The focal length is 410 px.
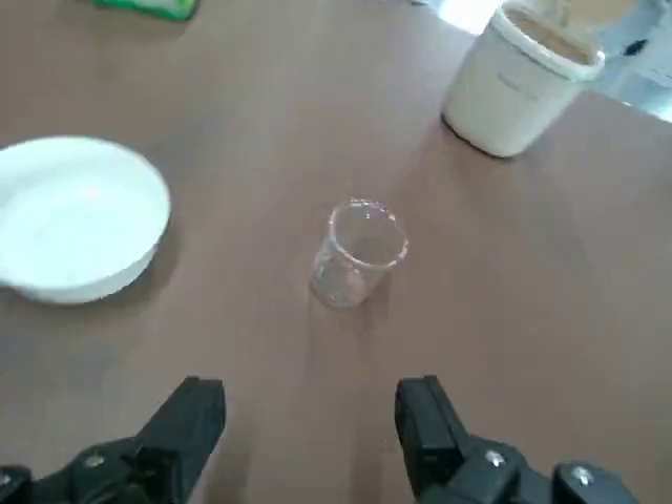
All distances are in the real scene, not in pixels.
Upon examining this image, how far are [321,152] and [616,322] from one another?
1.154ft

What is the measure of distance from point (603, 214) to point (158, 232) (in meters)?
0.526

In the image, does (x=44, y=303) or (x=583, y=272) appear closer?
(x=44, y=303)

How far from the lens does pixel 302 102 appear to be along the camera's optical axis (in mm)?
454

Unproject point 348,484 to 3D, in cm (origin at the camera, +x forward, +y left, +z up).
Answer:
(25.8, -0.6, -14.6)

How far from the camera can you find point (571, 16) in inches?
18.22

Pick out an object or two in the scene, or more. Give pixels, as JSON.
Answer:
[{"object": "measuring cup", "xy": [361, 253]}]

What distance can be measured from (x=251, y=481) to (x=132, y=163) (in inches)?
8.98

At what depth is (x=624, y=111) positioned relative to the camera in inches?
28.35

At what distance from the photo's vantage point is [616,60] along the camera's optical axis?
6.760ft

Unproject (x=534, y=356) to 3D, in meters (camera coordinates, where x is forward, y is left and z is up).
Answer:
(0.360, -0.175, -0.089)

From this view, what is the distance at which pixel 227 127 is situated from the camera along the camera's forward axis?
397mm

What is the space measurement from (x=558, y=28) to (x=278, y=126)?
0.349m

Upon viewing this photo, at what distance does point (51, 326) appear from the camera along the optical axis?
25.6cm

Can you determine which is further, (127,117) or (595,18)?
(595,18)

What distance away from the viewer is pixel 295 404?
0.904 ft

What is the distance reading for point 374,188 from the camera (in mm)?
414

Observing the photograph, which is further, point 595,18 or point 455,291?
point 595,18
